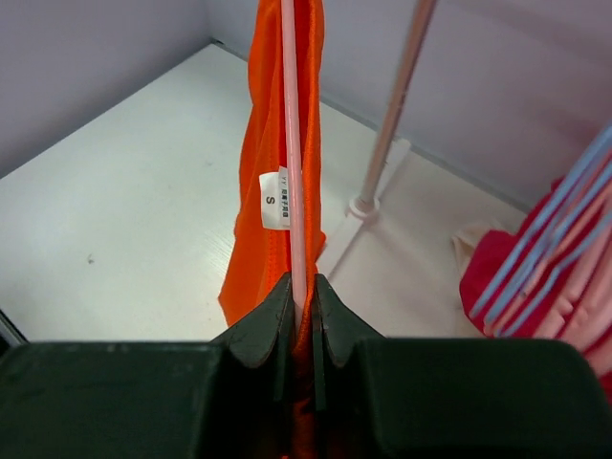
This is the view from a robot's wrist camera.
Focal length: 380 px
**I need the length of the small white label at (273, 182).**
Approximately 2.1 centimetres.

